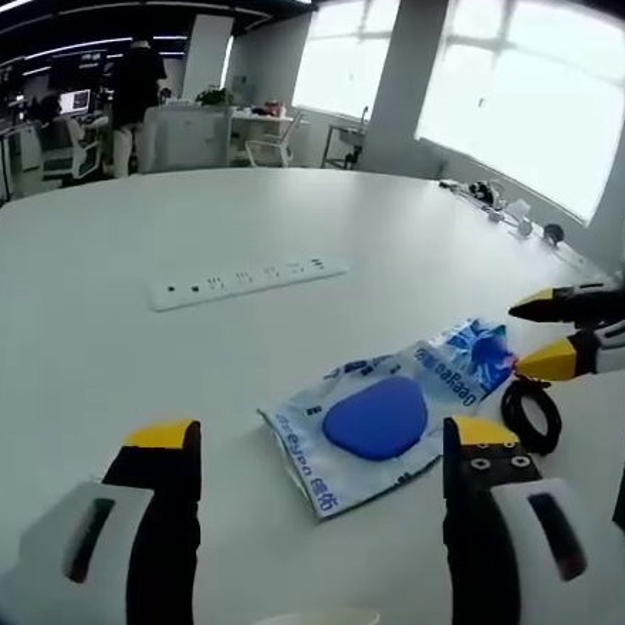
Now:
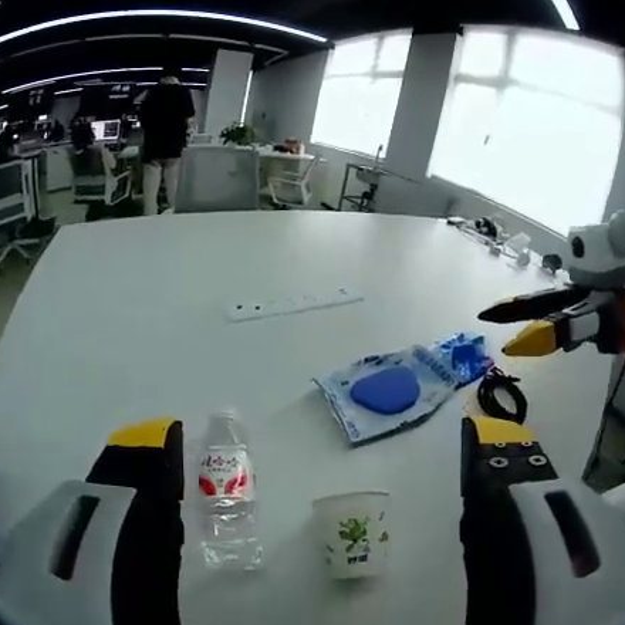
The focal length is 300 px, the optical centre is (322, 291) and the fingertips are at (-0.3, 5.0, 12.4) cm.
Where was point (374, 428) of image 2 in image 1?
[358, 488]
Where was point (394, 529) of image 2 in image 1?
out of view
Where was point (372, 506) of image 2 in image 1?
out of view
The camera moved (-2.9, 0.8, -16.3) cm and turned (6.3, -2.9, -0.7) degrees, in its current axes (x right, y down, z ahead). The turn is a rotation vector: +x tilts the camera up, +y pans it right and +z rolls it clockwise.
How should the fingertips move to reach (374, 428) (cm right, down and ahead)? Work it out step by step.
In image 1: (358, 488)
Lens distortion: too large to triangulate
Estimated depth ~ 34.5 cm
Right of the camera ~ 6.5 cm
Down from the camera ~ 17.1 cm
From the fingertips = (right, down, depth) - fingertips = (6.5, 17.1, 34.5) - (-0.3, 5.0, 12.4) = (6.8, 12.1, 22.1) cm
Is that point where the fingertips would close? no
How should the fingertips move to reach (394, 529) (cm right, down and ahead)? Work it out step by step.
In image 1: out of view, so can't triangulate
Estimated depth ~ 23.4 cm
Right of the camera ~ 7.5 cm
Down from the camera ~ 24.9 cm
From the fingertips = (right, down, depth) - fingertips = (7.5, 24.9, 23.4) - (-0.3, 5.0, 12.4) = (7.8, 19.9, 11.0) cm
Is that point where the fingertips would close? no
